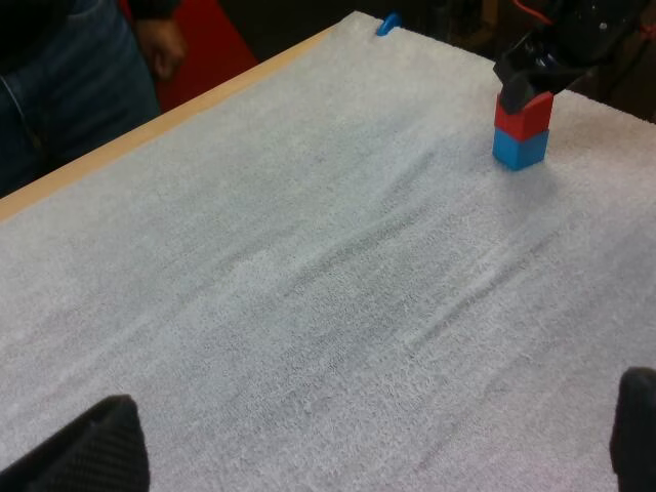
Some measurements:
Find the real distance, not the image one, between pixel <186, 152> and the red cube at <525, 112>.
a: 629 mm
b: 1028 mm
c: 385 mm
c
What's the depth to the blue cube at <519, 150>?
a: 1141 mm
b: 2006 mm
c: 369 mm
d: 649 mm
d
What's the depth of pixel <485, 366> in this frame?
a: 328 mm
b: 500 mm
b
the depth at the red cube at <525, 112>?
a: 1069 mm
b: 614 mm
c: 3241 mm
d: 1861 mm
b
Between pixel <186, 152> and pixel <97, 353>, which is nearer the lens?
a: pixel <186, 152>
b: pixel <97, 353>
b
